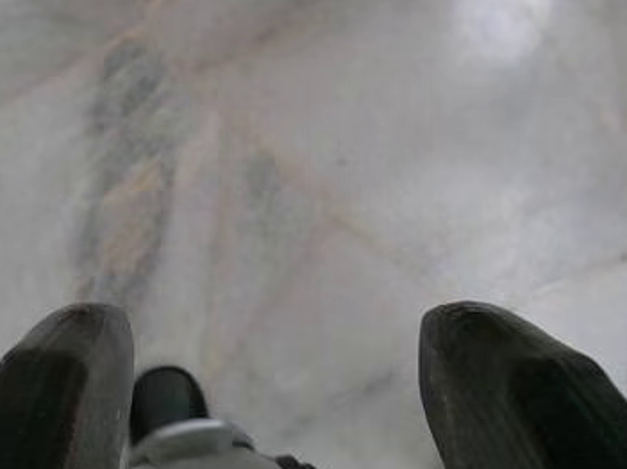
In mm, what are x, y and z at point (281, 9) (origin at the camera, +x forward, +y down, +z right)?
(669, -202, -31)

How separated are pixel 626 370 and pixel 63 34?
1.931 feet

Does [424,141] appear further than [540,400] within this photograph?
Yes

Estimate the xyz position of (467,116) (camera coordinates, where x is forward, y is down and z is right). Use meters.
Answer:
(0.692, -0.106, 0.137)

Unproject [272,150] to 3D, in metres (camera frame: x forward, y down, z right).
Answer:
(0.650, -0.074, -0.038)

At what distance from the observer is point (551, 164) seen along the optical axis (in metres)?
0.70

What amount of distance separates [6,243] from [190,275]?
0.525 feet

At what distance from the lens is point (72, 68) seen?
2.053ft

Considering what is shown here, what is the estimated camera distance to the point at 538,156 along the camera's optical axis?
27.63 inches

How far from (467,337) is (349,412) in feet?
1.84

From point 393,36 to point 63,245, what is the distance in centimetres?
35.2

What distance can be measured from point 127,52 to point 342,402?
36.0cm

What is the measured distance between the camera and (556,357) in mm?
79

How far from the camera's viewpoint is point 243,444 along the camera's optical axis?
1.241ft

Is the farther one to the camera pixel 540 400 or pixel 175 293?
pixel 175 293

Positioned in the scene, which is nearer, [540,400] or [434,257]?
[540,400]

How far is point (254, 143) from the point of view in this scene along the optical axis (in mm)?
647

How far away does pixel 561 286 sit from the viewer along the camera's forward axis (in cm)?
69.0

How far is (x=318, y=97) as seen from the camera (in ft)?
2.18

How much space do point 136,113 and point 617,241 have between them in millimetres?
453

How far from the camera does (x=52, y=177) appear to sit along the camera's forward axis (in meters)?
0.61
